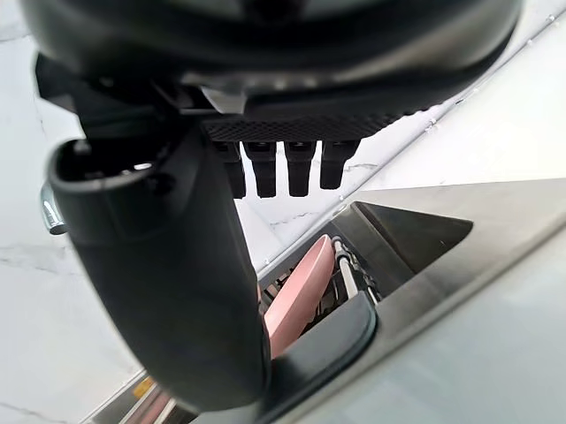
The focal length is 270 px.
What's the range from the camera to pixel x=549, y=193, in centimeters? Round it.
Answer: around 7 cm
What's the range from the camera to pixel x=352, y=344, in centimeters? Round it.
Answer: around 8 cm
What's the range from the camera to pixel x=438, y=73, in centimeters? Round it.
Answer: around 5 cm
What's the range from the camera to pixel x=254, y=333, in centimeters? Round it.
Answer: around 8 cm
